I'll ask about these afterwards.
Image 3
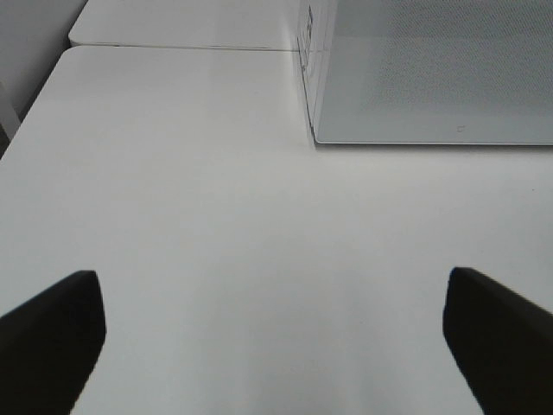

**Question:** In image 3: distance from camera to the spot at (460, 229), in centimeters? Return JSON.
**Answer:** {"answer_cm": 44.2}

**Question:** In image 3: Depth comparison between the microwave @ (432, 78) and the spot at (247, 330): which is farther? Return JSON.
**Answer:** {"answer": "microwave @ (432, 78)"}

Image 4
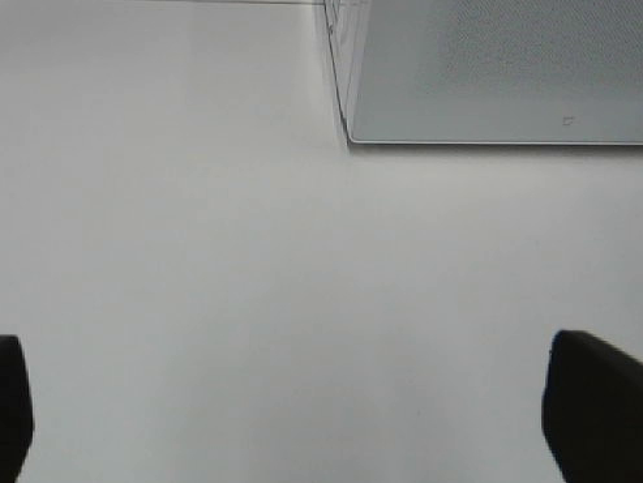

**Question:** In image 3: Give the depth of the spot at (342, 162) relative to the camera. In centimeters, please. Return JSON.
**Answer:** {"answer_cm": 50.6}

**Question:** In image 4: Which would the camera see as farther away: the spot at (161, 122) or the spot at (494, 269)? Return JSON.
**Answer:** {"answer": "spot at (161, 122)"}

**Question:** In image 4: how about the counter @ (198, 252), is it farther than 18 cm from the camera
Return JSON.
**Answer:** {"answer": true}

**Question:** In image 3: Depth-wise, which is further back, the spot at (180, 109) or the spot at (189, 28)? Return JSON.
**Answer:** {"answer": "spot at (189, 28)"}

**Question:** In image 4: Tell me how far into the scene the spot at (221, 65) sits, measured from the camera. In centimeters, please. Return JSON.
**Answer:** {"answer_cm": 58.9}

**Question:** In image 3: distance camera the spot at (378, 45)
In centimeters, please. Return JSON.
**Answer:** {"answer_cm": 41.4}

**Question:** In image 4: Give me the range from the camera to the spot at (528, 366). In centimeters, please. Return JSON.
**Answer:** {"answer_cm": 40.6}

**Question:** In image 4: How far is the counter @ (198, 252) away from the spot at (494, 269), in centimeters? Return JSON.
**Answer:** {"answer_cm": 20.4}

